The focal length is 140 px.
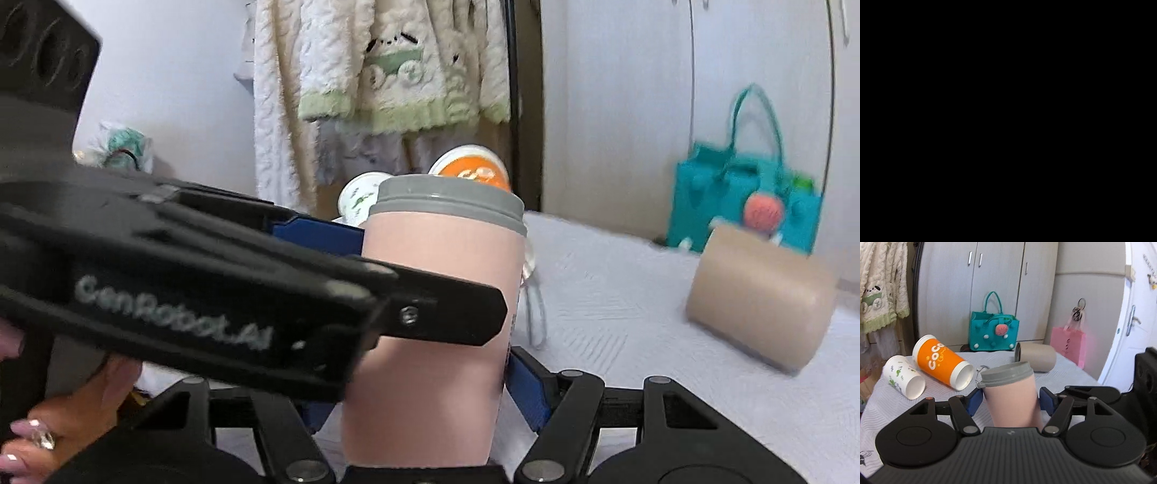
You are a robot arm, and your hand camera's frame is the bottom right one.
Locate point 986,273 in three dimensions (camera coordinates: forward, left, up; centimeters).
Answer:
(79.0, 15.6, 54.7)

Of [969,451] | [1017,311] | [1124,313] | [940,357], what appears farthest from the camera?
[1017,311]

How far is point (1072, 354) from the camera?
0.888m

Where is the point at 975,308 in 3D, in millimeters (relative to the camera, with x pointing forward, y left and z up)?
(870, 228, 321)

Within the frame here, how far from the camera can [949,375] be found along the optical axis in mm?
237

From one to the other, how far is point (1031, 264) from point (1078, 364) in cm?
81.6

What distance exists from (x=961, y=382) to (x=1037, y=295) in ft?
3.321

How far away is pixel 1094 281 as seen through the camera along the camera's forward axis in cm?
71.6

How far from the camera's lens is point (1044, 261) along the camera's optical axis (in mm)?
922

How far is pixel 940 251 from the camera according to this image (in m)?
0.576

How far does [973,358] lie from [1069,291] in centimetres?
96.2

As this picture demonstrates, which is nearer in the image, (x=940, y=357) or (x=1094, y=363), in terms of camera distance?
(x=940, y=357)

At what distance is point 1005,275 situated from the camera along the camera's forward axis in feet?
2.788

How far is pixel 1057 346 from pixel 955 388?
91.5cm

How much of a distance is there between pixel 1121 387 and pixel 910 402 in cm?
158.2

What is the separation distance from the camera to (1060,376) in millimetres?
377

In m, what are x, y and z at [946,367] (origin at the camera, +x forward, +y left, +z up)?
(0.240, 0.118, -0.021)

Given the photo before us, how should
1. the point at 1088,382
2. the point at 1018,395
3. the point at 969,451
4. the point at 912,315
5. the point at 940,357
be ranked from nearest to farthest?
the point at 969,451 → the point at 1018,395 → the point at 940,357 → the point at 1088,382 → the point at 912,315

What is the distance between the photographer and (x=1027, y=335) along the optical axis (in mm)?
1174

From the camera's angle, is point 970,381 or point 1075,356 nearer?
point 970,381

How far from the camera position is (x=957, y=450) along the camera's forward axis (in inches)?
1.75

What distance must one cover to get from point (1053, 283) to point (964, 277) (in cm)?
76.0

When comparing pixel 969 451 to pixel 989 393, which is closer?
pixel 969 451
